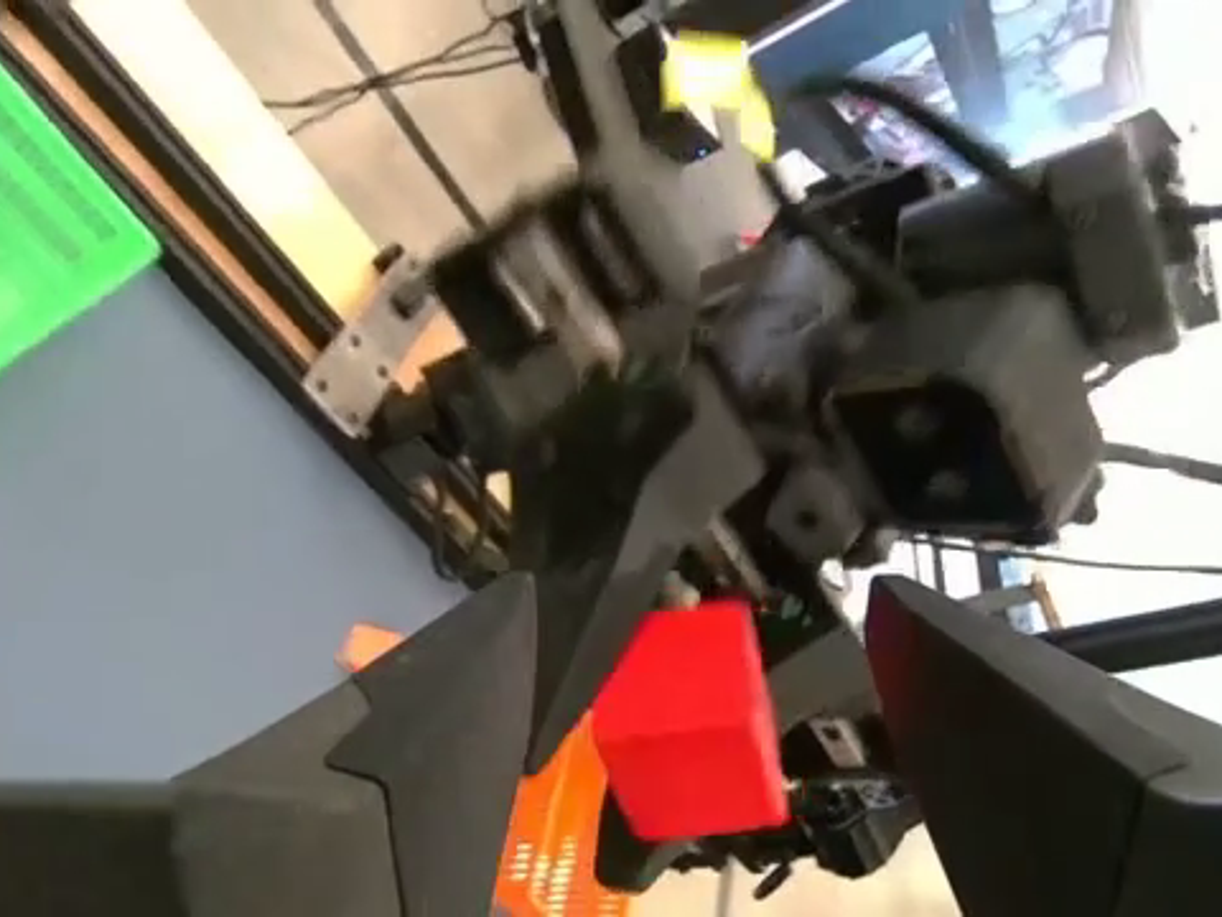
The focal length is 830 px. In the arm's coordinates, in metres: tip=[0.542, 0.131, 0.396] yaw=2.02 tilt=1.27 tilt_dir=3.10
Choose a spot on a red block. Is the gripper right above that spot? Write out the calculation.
Red block: pixel (683, 724)
Spot straight below the gripper: left of the picture
Offset right in the picture ≈ 0.037 m
Offset up in the picture ≈ 0.001 m
Picture right, in the arm's axes = (cos(yaw), sin(yaw)) = (cos(2.02), sin(2.02)) = (-0.434, 0.901)
Picture up, in the arm's axes = (-sin(yaw), cos(yaw)) = (-0.901, -0.434)
Move = offset right × picture right + offset up × picture up = 0.037 × (-0.434, 0.901) + 0.001 × (-0.901, -0.434) = (-0.017, 0.033) m
Goal = tip + move = (0.542, 0.131) + (-0.017, 0.033) = (0.525, 0.164) m
Length of the move = √((-0.017)² + 0.033²) = 0.037 m
Lined up (within 0.02 m)? 0.037 ≥ 0.02, so no
